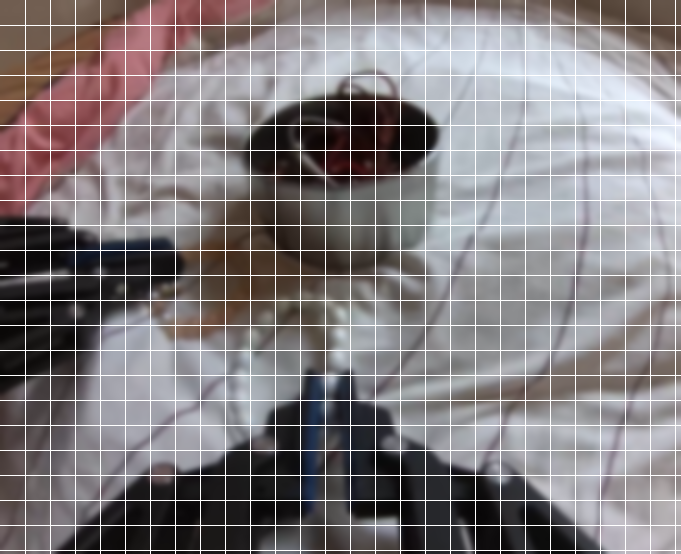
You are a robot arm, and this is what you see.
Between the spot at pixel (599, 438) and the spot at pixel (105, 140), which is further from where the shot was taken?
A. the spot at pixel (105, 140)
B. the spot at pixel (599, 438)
A. the spot at pixel (105, 140)
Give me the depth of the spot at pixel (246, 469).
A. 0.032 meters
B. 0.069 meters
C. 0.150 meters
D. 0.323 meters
B. 0.069 meters
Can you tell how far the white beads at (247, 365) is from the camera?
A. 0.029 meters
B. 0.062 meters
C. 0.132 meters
C. 0.132 meters
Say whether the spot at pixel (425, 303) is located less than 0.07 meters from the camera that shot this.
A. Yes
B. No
B. No
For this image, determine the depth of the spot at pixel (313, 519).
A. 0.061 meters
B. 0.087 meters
B. 0.087 meters
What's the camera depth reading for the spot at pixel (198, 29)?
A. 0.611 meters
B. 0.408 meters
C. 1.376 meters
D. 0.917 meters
B. 0.408 meters
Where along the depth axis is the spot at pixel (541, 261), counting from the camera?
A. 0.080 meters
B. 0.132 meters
B. 0.132 meters
